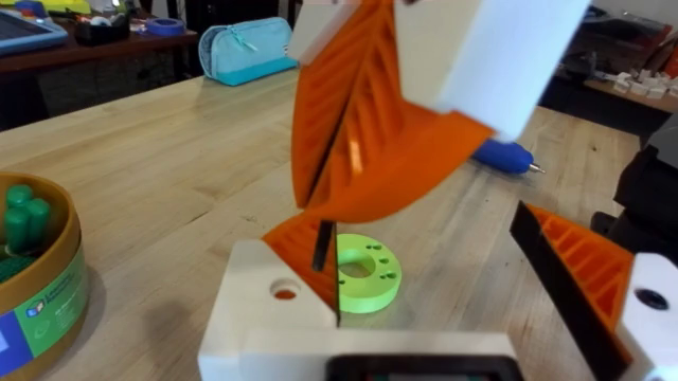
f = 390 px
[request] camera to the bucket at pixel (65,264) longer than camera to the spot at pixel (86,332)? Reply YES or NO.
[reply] NO
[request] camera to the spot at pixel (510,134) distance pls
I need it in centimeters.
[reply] 11.0cm
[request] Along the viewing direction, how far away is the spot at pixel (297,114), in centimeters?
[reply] 16.5cm
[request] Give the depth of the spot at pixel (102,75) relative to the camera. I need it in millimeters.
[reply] 2264mm
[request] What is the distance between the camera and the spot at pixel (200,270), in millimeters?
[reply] 357mm
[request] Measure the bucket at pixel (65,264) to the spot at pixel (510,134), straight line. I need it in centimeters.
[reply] 26.5cm
